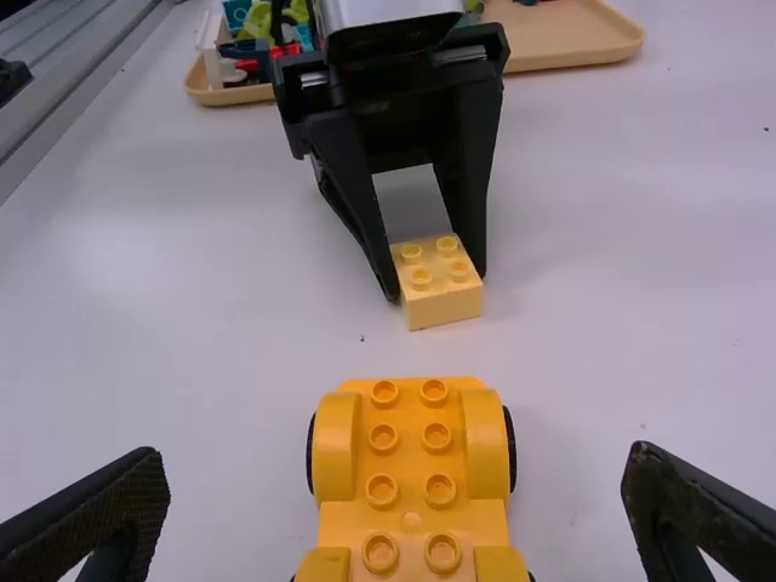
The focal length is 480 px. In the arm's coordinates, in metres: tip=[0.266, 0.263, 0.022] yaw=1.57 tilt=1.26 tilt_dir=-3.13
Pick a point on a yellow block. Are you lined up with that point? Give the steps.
Yellow block: at (440, 281)
Spot straight below the gripper: (404, 544)
Gap right in the picture ≈ 0.017 m
Gap up in the picture ≈ 0.100 m
Picture right, in the arm's axes = (cos(yaw), sin(yaw)) = (cos(1.57), sin(1.57)) = (0.001, 1.000)
Picture up, in the arm's axes = (-sin(yaw), cos(yaw)) = (-1.000, 0.001)
Move = gap right × picture right + gap up × picture up = 0.017 × (0.001, 1.000) + 0.100 × (-1.000, 0.001) = (-0.100, 0.017) m
Goal = tip + move = (0.266, 0.263) + (-0.100, 0.017) = (0.166, 0.280) m
Length of the move = √((-0.100)² + 0.017²) = 0.101 m
Lined up (within 0.02 m)? 0.101 ≥ 0.02, so no
